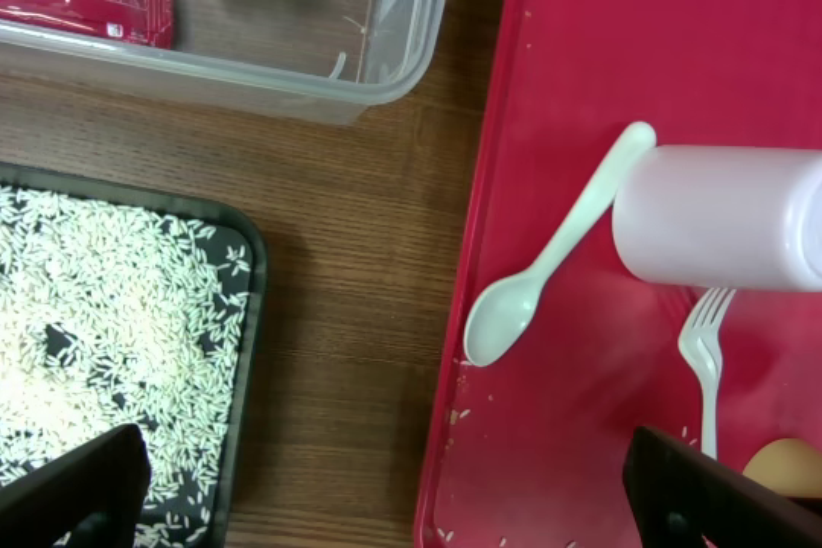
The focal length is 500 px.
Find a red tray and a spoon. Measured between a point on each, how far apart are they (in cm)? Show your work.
Red tray: pixel (735, 70), depth ≈ 27.9 cm
Spoon: pixel (503, 311), depth ≈ 26.0 cm
Difference across the image ≈ 19.4 cm
Depth difference = 27.9 - 26.0 = 1.9 cm
Straight-line distance = √(difference across the image² + depth difference²) = √(19.4² + 1.9²) = 19.5 cm
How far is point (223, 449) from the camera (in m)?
0.244
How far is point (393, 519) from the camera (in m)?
0.272
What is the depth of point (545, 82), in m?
0.260
